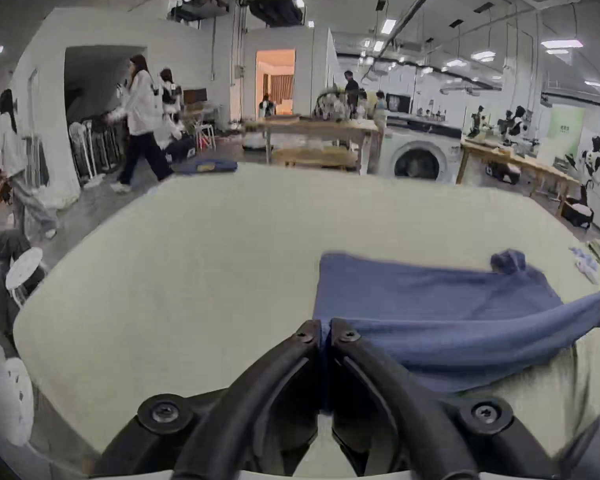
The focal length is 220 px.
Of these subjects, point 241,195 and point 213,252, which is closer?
point 213,252

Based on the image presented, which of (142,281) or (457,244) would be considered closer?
(142,281)

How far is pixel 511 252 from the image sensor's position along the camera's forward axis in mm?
414

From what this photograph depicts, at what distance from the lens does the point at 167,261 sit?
456 millimetres

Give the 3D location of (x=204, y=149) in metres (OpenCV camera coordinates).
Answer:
(-1.886, -1.709, 3.865)

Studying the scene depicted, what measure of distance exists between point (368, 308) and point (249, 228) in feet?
1.171

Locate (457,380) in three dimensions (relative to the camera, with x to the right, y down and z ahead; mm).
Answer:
(188, 181, 196)

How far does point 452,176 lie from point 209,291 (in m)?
1.720

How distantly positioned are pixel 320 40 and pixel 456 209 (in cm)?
629.7

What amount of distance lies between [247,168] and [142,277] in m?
0.728

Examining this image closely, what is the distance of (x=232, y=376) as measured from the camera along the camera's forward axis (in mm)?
279

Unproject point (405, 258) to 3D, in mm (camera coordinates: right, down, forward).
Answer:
(251, 49, 496)

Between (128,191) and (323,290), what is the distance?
304.4 centimetres

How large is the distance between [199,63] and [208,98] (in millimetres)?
1019

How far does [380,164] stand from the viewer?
1.441 m

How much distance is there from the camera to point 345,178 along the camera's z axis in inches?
37.35

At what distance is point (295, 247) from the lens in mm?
525

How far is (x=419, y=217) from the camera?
0.655 m

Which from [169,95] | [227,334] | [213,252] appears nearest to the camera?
[227,334]

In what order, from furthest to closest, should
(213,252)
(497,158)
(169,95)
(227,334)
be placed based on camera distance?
(169,95)
(497,158)
(213,252)
(227,334)

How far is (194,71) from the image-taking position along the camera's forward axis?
412.7cm

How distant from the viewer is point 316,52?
179.44 inches

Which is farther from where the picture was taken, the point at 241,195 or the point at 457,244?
the point at 241,195
